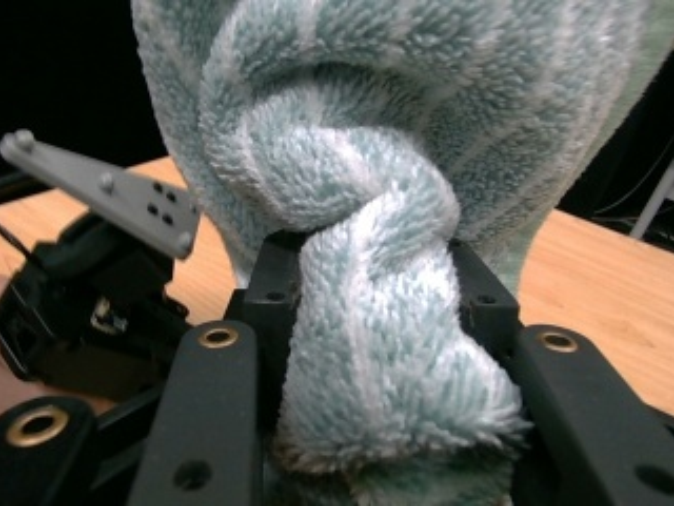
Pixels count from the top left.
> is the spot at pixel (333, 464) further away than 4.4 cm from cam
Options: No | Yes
Yes
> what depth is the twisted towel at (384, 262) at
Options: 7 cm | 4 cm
7 cm
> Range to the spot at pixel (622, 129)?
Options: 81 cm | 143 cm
143 cm
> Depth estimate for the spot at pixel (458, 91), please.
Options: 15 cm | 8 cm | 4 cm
8 cm
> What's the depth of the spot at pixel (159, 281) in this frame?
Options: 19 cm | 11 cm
19 cm
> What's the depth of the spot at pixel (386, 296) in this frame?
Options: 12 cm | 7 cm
7 cm
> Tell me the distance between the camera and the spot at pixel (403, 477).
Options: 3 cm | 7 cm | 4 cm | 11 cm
7 cm
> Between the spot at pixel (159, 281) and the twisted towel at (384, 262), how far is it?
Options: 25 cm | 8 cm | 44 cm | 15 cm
15 cm
